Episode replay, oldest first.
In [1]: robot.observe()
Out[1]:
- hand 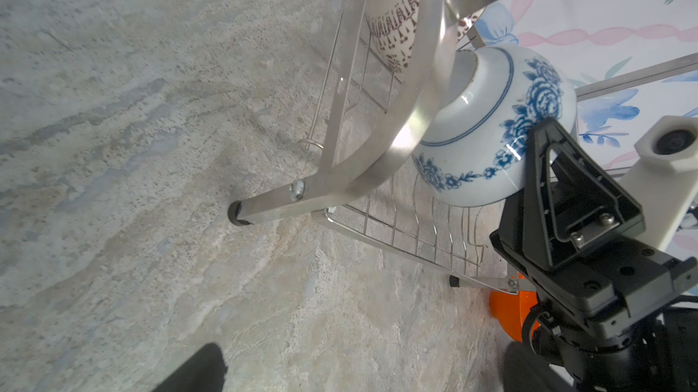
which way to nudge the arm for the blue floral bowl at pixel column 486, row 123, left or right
right
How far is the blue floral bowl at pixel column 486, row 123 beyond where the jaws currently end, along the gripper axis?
~10.2 cm
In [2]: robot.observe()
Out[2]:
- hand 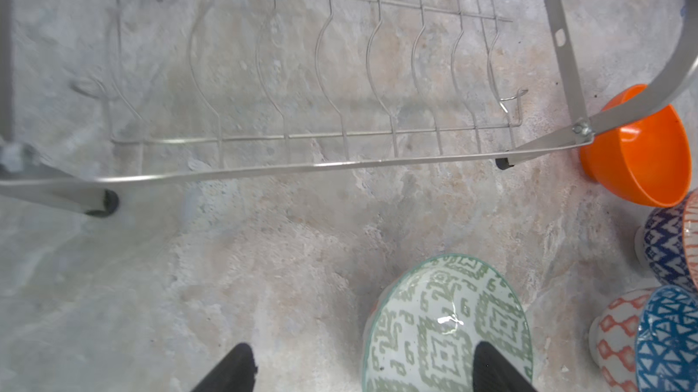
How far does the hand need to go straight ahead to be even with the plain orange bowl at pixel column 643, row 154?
~22.6 cm
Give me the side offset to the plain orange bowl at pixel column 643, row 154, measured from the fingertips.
29.4 cm to the right
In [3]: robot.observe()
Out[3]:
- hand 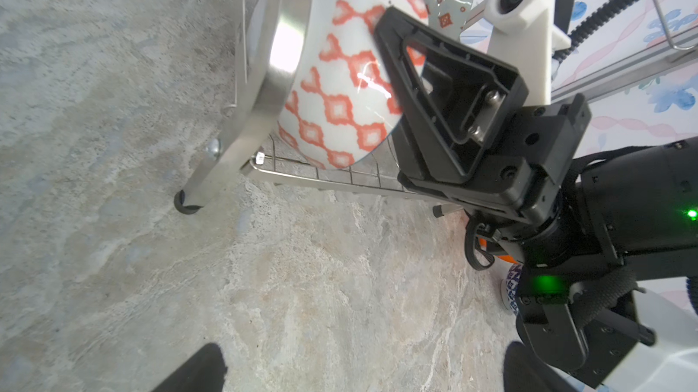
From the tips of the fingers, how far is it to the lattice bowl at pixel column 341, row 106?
~9.5 cm
